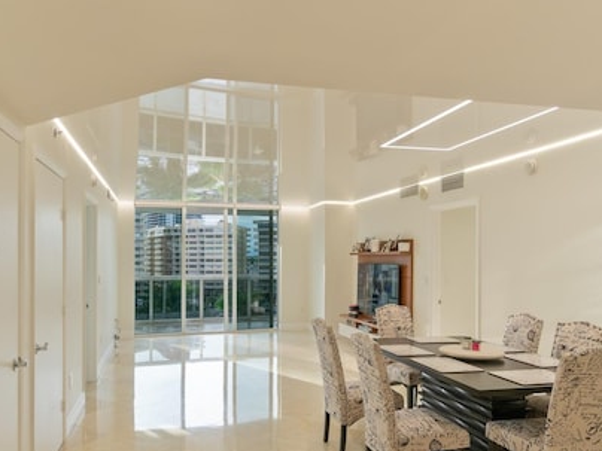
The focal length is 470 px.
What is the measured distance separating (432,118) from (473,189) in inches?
73.5

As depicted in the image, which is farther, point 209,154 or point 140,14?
point 209,154

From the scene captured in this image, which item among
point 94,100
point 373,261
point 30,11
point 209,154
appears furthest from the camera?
point 209,154

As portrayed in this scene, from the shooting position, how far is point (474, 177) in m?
5.62

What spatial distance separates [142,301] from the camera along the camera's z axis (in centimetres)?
909

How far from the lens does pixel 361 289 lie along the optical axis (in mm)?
8597

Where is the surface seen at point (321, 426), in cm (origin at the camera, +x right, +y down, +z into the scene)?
(18, 183, 415)

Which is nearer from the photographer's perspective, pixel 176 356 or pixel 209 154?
pixel 176 356

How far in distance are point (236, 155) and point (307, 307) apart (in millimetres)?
3564

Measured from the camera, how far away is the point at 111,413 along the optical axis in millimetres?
4364

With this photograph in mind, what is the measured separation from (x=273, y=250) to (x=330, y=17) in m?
8.58

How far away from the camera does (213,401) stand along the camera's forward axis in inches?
191

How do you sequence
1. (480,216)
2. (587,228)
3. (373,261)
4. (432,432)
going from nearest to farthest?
(432,432), (587,228), (480,216), (373,261)

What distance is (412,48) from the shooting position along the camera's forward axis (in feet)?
6.38

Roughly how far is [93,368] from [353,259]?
17.1ft

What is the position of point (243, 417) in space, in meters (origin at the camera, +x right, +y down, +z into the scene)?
(-0.55, 1.84, 4.34)

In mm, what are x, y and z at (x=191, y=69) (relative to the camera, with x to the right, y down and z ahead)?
(-493, -695, 2115)

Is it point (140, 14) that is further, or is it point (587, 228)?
point (587, 228)

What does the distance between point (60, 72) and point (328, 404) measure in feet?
9.70

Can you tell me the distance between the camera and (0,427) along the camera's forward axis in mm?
2212

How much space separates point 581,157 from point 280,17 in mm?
3620

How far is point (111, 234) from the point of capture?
751 cm

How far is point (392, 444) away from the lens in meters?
2.73
